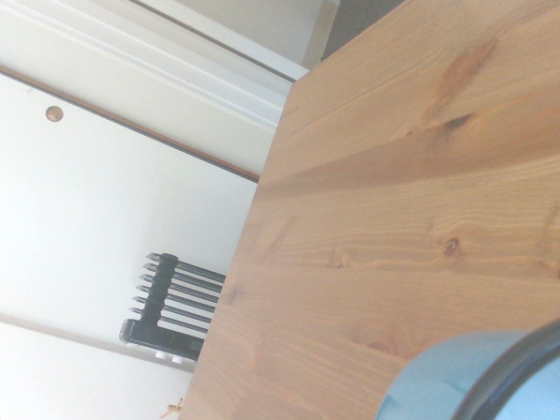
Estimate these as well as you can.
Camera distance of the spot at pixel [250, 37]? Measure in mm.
2971 millimeters.
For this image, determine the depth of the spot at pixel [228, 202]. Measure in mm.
2322 millimeters.
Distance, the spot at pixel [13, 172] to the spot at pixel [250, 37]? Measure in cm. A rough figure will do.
144 centimeters.
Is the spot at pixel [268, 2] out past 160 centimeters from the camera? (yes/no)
Yes.
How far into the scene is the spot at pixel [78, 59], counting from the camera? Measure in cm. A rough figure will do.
216 centimeters.
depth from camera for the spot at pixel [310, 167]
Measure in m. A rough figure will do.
0.51 meters.
